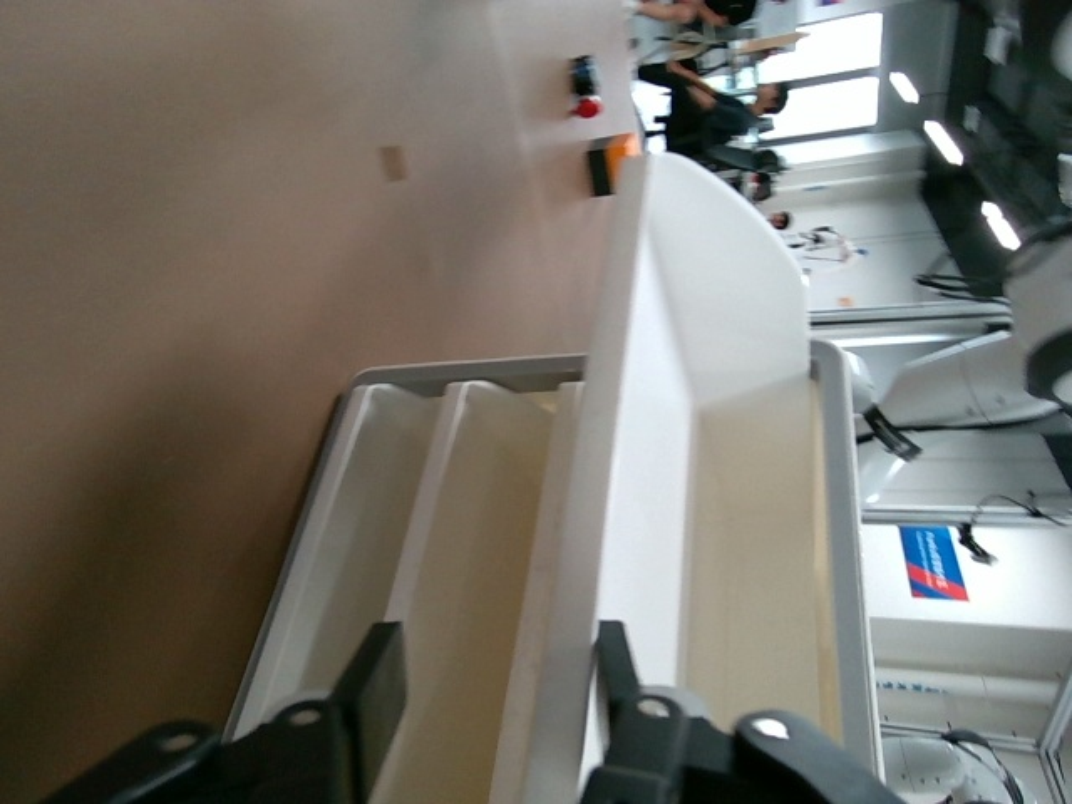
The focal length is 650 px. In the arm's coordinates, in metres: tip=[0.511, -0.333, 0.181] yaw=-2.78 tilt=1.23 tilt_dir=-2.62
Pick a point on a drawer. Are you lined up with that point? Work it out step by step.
Drawer: at (670, 436)
Going straight down, the gripper lands at: (13, 605)
Offset right in the image ~ 0.155 m
Offset up in the image ~ 0.057 m
Image right, in the arm's axes = (cos(yaw), sin(yaw)) = (cos(-2.78), sin(-2.78)) = (-0.935, -0.354)
Image up, in the arm's axes = (-sin(yaw), cos(yaw)) = (0.354, -0.935)
Move = offset right * image right + offset up * image up = 0.155 * (-0.935, -0.354) + 0.057 * (0.354, -0.935) = (-0.125, -0.108) m
Goal = tip + move = (0.511, -0.333) + (-0.125, -0.108) = (0.386, -0.441) m
Distance to move = sqrt((-0.125)**2 + (-0.108)**2) = 0.165 m
Lined up (within 0.02 m)? 0.165 >= 0.02, so no
